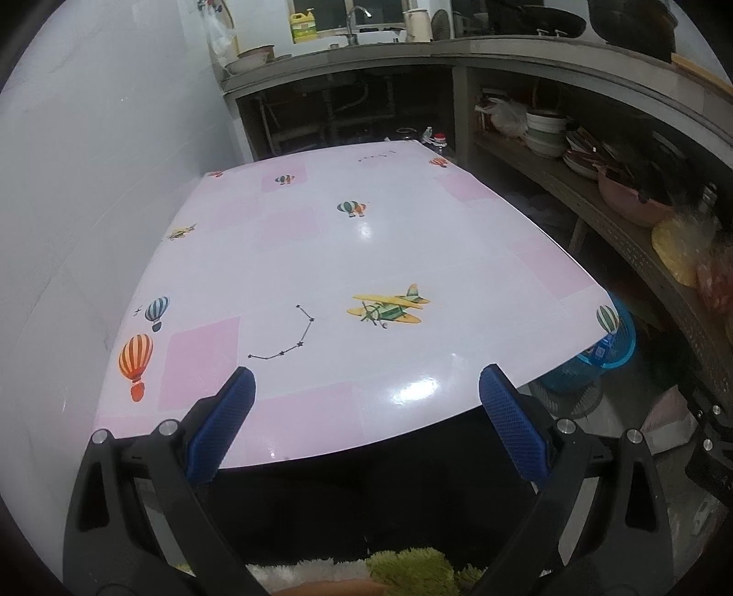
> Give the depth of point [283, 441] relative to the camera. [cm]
18 cm.
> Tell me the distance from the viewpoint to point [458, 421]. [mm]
184 mm.
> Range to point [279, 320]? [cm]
26 cm.
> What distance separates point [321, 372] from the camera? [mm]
214 mm.
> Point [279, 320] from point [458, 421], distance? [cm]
18 cm.
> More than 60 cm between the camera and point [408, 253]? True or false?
False.
